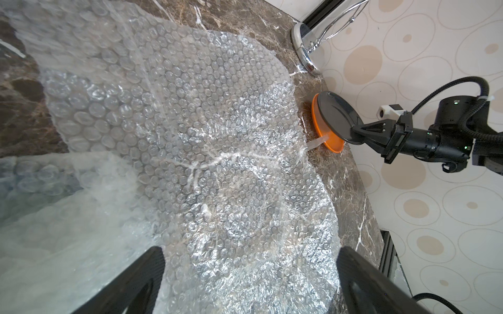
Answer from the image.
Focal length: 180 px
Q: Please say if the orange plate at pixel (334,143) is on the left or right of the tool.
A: Confirmed: right.
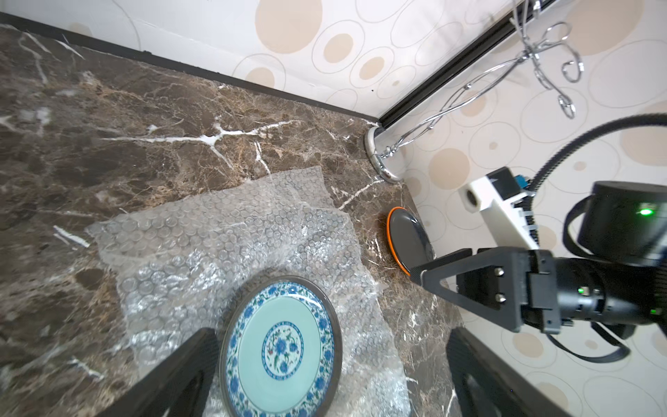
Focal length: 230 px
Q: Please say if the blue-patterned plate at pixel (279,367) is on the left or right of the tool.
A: Confirmed: left.
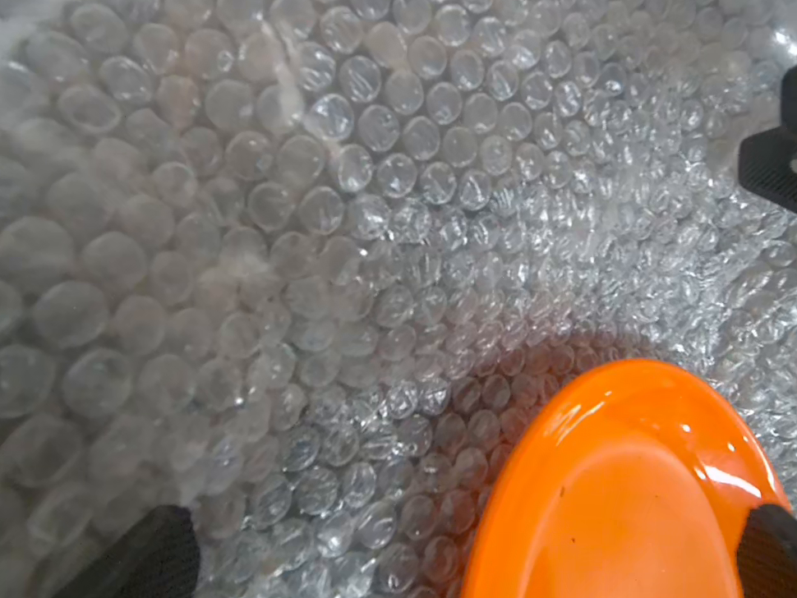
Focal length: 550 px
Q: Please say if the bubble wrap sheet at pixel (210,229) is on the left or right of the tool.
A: Confirmed: left.
